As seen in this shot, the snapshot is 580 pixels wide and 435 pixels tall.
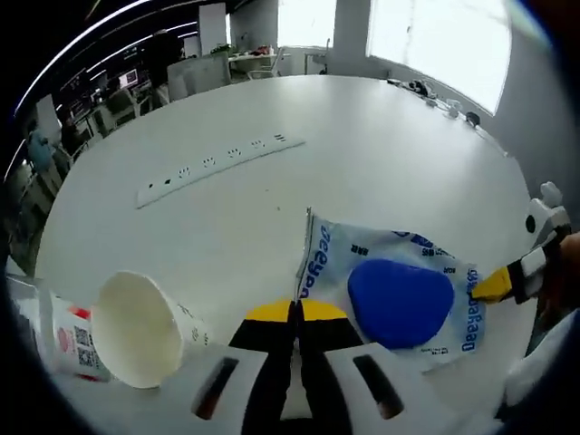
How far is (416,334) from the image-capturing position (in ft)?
0.359

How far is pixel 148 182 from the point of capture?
24.1cm

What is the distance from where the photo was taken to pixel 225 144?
30.3cm

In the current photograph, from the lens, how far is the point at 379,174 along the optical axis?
26.4 cm

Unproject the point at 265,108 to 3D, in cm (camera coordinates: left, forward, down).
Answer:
(7.5, 41.8, -26.6)

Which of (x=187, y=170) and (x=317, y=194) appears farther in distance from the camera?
(x=187, y=170)

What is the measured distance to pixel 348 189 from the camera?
23.9 cm

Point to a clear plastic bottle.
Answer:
[63, 340]

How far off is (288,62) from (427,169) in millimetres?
3451

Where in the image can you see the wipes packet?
(391,293)

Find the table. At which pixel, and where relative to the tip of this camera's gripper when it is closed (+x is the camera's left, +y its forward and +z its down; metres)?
[362,155], offset (-0.114, 0.169, -0.150)

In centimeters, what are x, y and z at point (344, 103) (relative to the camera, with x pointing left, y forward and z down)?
(-14.1, 47.3, -32.3)

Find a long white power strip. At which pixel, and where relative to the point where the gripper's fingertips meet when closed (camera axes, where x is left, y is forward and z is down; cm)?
(217,168), offset (11.3, 13.6, -12.0)

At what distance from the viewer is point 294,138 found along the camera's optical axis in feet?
1.041

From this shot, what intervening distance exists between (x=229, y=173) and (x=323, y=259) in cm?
18.4

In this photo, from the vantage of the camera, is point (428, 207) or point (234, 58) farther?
point (234, 58)

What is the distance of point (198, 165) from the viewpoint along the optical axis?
0.265 metres

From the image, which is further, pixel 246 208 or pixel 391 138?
pixel 391 138

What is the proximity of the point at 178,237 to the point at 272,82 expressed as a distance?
71.0 centimetres

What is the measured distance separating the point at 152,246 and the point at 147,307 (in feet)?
0.411

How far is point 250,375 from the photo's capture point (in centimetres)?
4.6

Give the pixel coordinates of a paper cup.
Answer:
(139, 328)
